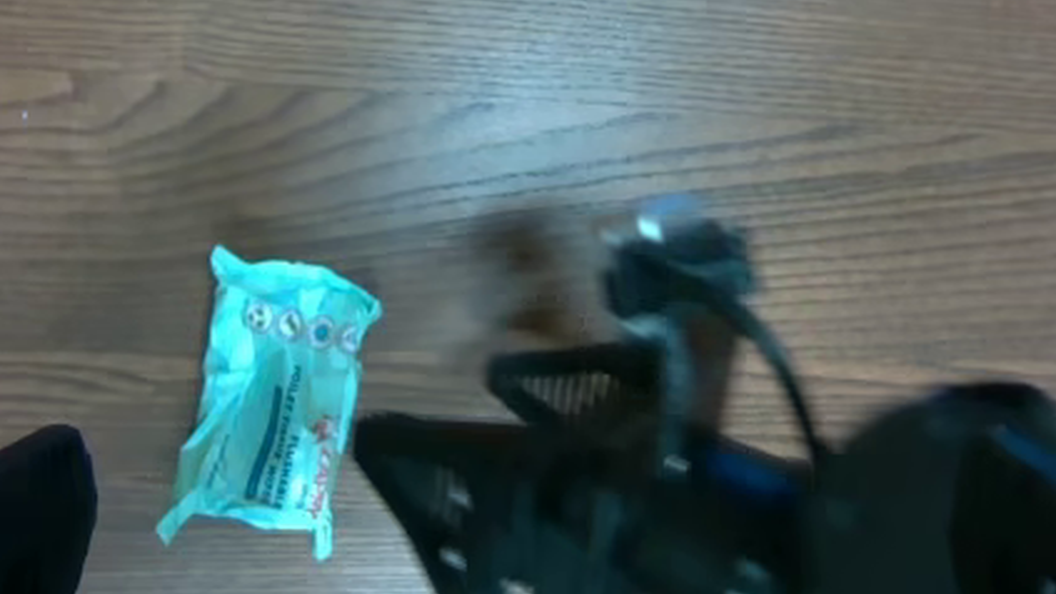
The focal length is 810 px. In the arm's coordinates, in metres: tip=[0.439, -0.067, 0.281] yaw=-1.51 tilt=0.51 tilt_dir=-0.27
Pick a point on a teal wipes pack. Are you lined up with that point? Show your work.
Teal wipes pack: at (293, 313)
Spot straight below the gripper: (400, 271)
Error right in the picture ≈ -0.047 m
Error up in the picture ≈ -0.016 m
Picture right, in the arm's axes = (cos(yaw), sin(yaw)) = (cos(-1.51), sin(-1.51)) = (0.061, -0.998)
Picture up, in the arm's axes = (-sin(yaw), cos(yaw)) = (0.998, 0.061)
Move = error right · picture right + error up · picture up = -0.047 · (0.061, -0.998) + (-0.016) · (0.998, 0.061) = (-0.019, 0.046) m
Target = tip + move = (0.439, -0.067) + (-0.019, 0.046) = (0.420, -0.021) m
Distance to move = √((-0.019)² + 0.046²) = 0.050 m
Lined up (within 0.02 m)? 0.050 ≥ 0.02, so no
